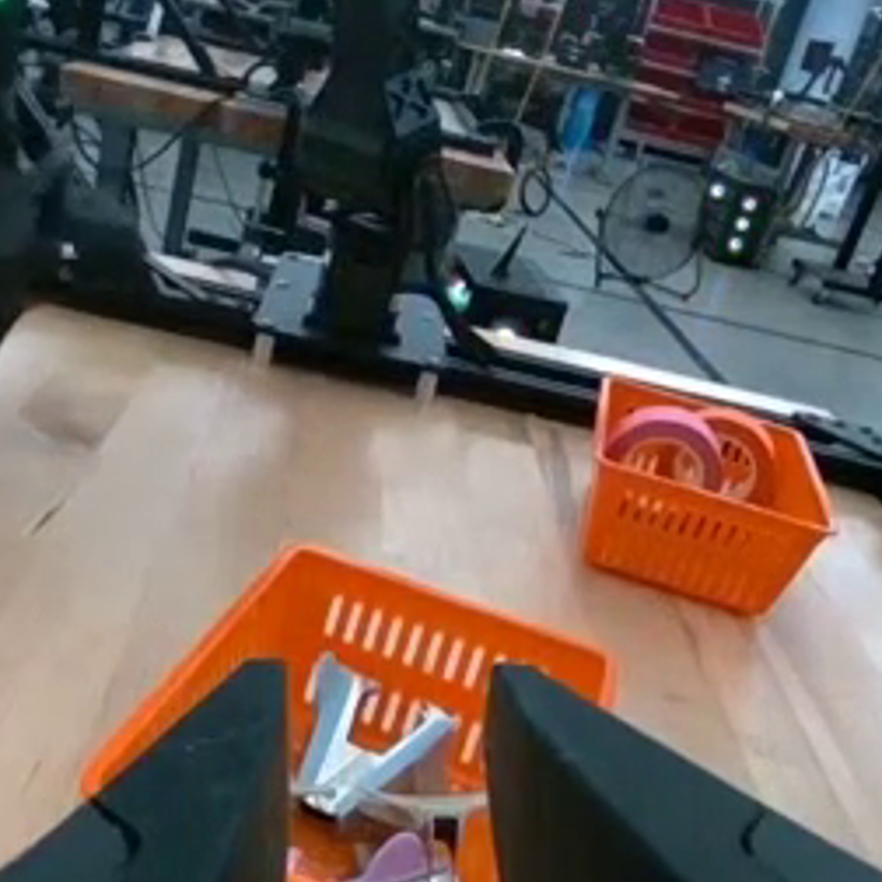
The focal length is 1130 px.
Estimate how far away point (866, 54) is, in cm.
372.4
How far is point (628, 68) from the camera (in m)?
3.603
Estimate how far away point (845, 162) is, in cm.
399.7
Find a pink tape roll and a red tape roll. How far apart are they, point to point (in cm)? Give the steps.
Pink tape roll: at (659, 439), depth ≈ 58.5 cm
Red tape roll: at (743, 439), depth ≈ 60.3 cm
Difference in the image plane ≈ 5.1 cm
Depth difference = 60.3 - 58.5 = 1.8 cm
Distance = √(difference in the image plane² + depth difference²) = √(5.1² + 1.8²) = 5.4 cm
